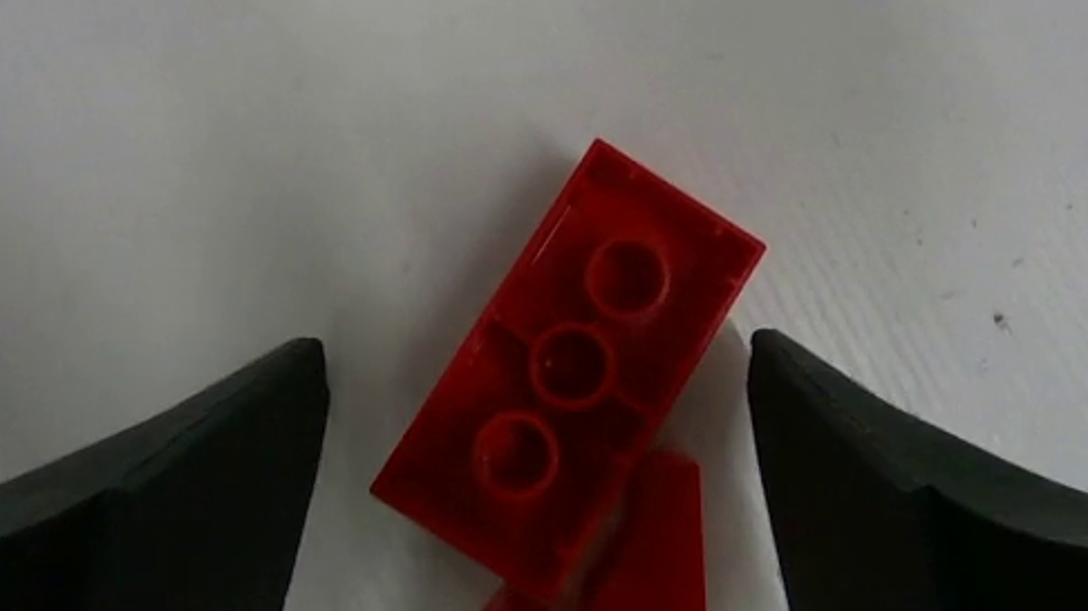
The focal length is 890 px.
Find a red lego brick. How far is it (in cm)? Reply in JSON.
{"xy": [516, 457], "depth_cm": 13.2}
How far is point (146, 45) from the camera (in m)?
0.154
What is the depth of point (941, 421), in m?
0.156
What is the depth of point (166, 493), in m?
0.090
